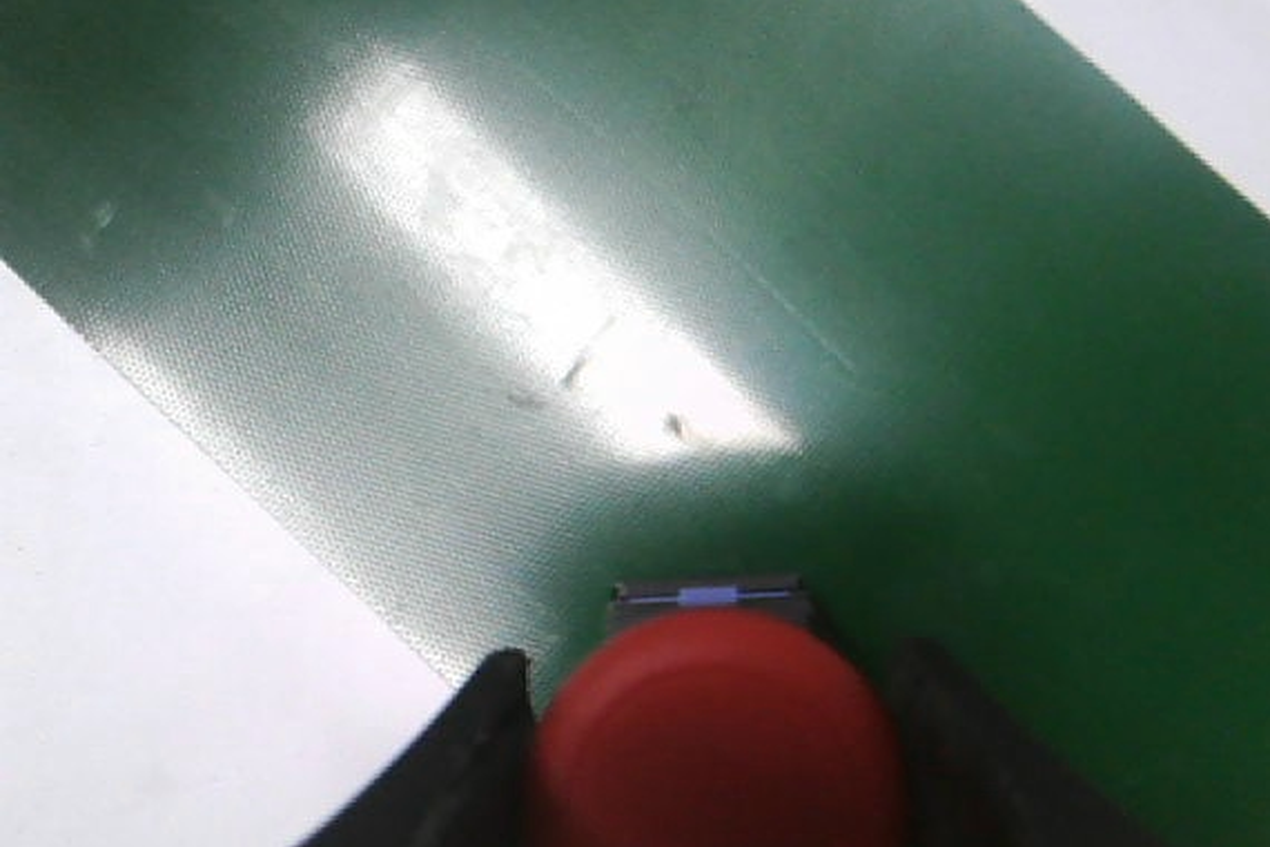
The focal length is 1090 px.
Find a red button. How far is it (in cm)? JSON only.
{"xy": [720, 803], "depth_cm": 9.6}
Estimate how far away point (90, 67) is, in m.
0.192
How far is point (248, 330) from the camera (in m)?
0.186
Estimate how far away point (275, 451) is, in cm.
18.5
